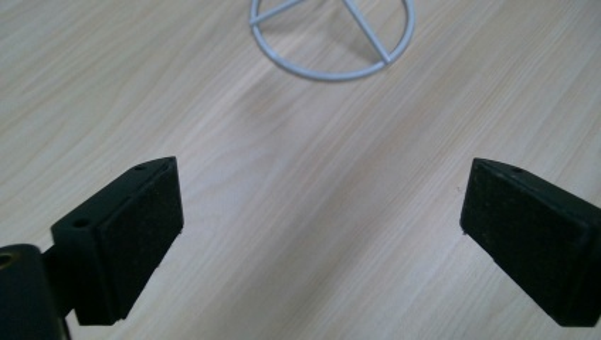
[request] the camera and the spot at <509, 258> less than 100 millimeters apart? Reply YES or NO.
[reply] YES
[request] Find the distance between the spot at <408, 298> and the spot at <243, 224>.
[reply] 115 millimeters
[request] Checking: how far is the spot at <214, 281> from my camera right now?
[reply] 193 millimeters
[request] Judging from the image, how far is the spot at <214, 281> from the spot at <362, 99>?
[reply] 165 millimeters
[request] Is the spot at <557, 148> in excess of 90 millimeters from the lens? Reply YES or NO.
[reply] YES
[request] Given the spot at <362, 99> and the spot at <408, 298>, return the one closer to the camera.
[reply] The spot at <408, 298>
